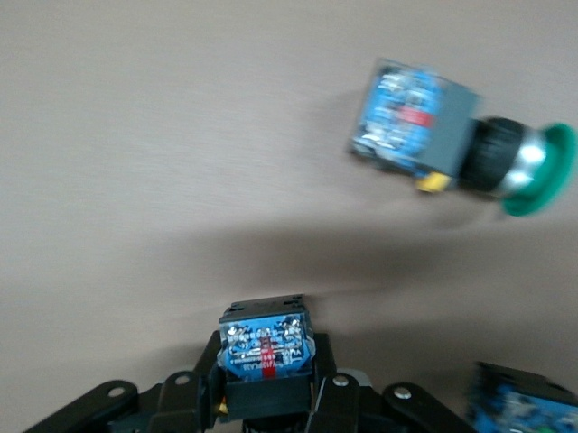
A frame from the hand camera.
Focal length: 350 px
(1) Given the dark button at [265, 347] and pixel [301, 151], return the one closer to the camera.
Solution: The dark button at [265, 347].
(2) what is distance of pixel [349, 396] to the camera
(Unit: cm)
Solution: 10.8 cm.
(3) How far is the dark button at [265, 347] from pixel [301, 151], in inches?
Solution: 3.3 in.
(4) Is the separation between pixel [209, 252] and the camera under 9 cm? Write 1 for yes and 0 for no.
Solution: 0
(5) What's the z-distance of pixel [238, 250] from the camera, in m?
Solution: 0.160 m.
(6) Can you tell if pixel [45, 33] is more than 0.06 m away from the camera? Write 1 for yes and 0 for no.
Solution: 1
